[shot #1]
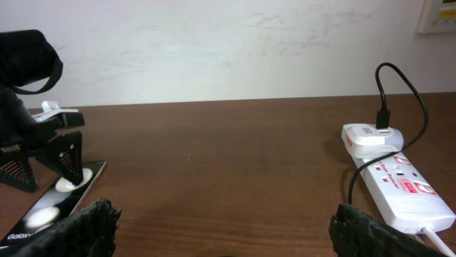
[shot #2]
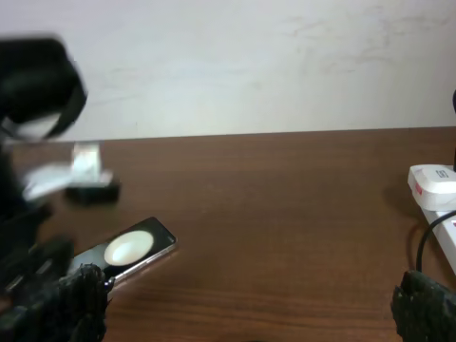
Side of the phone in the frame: left.
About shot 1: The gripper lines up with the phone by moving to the left.
